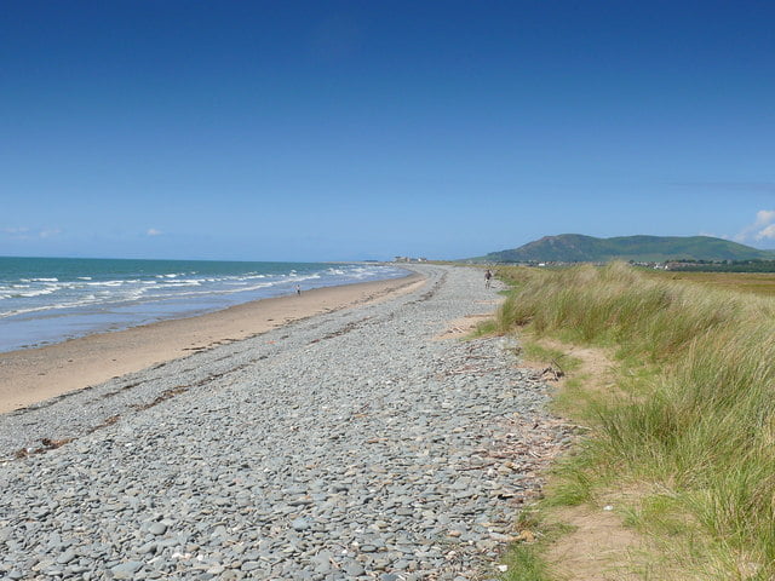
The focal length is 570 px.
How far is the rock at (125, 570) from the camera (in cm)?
498.0
